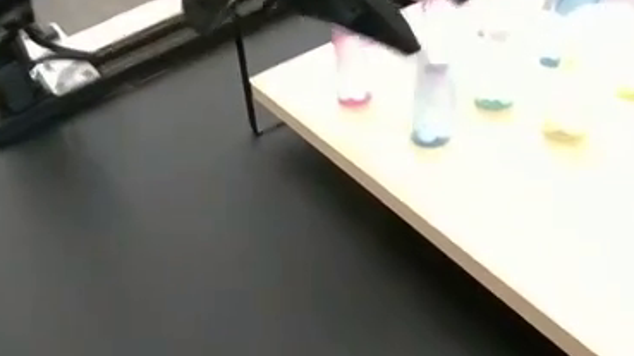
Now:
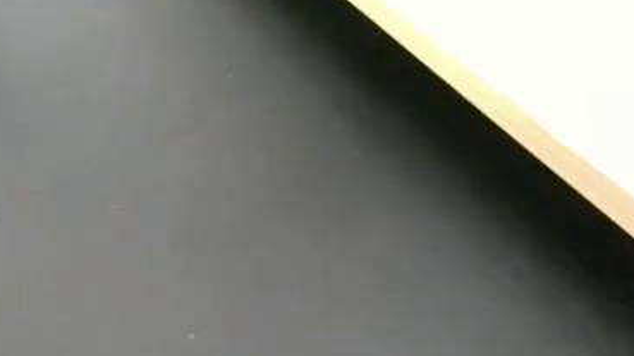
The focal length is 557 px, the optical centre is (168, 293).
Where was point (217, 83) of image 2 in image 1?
[321, 280]
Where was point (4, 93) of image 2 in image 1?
[158, 277]
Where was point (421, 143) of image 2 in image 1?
[485, 335]
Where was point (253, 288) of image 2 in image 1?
out of view
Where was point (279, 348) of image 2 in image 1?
out of view
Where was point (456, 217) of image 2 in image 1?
out of view
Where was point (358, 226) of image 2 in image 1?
out of view
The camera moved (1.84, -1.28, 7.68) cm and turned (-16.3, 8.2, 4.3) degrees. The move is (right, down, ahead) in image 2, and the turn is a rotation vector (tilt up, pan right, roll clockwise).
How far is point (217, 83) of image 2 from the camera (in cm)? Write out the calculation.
In image 1: (321, 280)
Lens distortion: small
Corrected for the turn = (321, 280) rotated by (16.3, -8.2, -4.3) degrees = (236, 110)
Disparity in y = 110 - 83 = 27 px
Pixels from centre = 110 - 293 = -183 px
Depth = (focal length * move down - pixels from centre * move ahead) / disparity = (557 * (-1.28) - (-183) * 7.68) / 27 = (-712.96 - (-1405.44)) / 27 = 692.48 / 27 = 25.6 cm
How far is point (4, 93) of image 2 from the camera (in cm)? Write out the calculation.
In image 1: (158, 277)
Lens distortion: small
Corrected for the turn = (158, 277) rotated by (16.3, -8.2, -4.3) degrees = (67, 115)
Disparity in x = 67 - 4 = 63 px
Pixels from centre = 67 - 168 = -101 px
Depth = (focal length * move right - pixels from centre * move ahead) / disparity = (557 * 1.84 - (-101) * 7.68) / 63 = (1024.88 - (-775.68)) / 63 = 1800.56 / 63 = 28.6 cm
